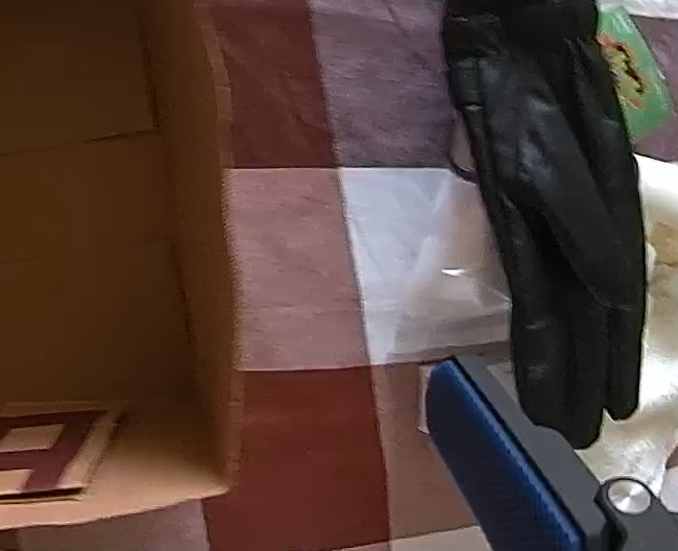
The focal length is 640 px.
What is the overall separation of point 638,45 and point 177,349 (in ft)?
1.068

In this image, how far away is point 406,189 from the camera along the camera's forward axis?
35.7 centimetres

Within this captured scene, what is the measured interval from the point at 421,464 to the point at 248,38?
25.9 cm

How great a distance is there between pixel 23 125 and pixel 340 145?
17.2cm

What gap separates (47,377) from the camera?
30.4 cm

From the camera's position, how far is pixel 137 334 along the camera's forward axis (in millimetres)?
315

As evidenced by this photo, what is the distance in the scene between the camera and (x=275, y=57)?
1.109ft

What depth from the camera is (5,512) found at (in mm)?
161

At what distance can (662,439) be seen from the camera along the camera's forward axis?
1.192 ft

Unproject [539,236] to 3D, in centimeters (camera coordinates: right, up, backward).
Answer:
(9.4, 1.5, -28.9)

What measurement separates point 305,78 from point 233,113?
4.5cm

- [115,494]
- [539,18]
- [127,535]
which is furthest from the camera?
[127,535]

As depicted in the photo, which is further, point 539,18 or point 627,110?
point 627,110

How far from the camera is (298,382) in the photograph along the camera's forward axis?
340mm

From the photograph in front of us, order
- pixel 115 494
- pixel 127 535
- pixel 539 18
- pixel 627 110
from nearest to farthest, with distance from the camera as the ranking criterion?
pixel 115 494
pixel 539 18
pixel 127 535
pixel 627 110

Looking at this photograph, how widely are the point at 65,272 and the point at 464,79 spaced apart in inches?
8.70

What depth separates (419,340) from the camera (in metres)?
0.358

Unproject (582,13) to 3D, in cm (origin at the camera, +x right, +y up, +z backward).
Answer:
(13.1, 12.3, -29.2)

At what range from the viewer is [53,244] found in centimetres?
30.4

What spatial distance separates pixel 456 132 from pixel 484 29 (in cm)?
7.7

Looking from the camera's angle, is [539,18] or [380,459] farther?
[380,459]

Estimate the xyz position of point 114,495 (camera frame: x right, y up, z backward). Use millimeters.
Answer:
(-62, -67, -175)

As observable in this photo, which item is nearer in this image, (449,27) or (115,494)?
(115,494)
